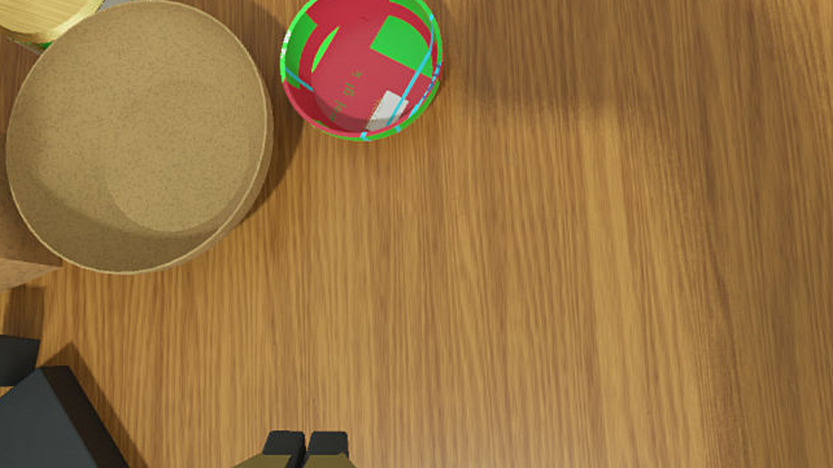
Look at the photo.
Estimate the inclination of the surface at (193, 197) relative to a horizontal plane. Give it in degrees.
0 deg

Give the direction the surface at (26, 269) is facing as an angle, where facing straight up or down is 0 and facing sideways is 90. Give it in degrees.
89 deg

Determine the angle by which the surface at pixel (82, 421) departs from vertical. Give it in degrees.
0 deg

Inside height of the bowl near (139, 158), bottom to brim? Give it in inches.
1.6 inches

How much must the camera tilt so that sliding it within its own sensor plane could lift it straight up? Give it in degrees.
76 deg

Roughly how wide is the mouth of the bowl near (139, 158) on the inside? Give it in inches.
5.5 inches

